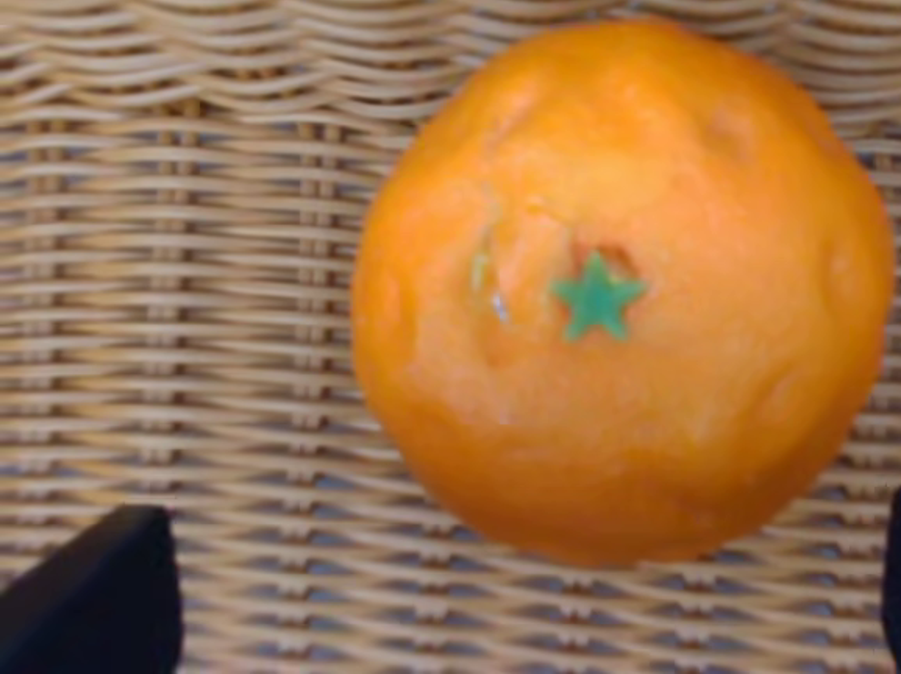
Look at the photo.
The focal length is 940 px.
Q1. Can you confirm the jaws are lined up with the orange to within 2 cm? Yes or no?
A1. no

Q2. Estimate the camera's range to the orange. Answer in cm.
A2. 11.0 cm

